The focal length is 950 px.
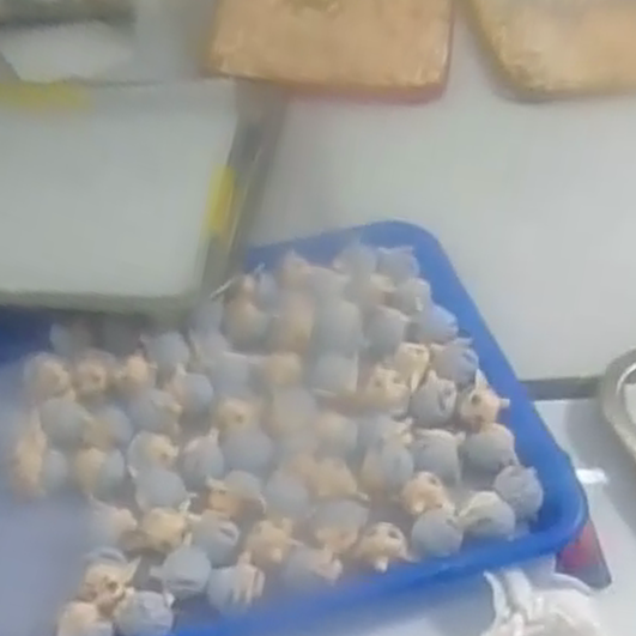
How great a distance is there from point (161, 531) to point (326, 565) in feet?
0.274

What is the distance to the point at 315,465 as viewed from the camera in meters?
0.490

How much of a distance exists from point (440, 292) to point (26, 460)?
0.838 ft

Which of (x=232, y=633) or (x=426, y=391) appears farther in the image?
(x=426, y=391)

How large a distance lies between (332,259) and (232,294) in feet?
0.218

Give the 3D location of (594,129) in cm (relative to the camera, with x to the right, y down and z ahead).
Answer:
(21.2, -14.4, 74.7)

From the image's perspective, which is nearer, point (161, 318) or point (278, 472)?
point (278, 472)

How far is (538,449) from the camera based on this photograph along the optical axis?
0.500 meters

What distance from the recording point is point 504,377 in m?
0.525

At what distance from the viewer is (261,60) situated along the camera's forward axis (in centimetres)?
78.4

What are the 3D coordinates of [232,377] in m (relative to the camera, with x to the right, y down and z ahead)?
(-0.048, 0.034, 0.533)

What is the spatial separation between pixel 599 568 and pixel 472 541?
65 millimetres

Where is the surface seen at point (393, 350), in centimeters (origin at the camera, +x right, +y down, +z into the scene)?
(4.2, 1.8, 53.6)

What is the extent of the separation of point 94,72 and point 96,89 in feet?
0.099

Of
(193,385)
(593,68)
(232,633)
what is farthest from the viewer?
(593,68)

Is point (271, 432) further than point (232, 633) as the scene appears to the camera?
Yes

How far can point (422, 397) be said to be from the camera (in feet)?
1.699

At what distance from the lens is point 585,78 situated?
0.770m

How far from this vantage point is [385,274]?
0.579 meters

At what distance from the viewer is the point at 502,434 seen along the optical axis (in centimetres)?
50.0

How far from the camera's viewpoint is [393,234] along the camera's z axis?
60.1 cm

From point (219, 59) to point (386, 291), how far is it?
318 millimetres

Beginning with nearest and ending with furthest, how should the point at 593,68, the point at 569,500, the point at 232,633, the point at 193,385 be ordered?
the point at 232,633, the point at 569,500, the point at 193,385, the point at 593,68
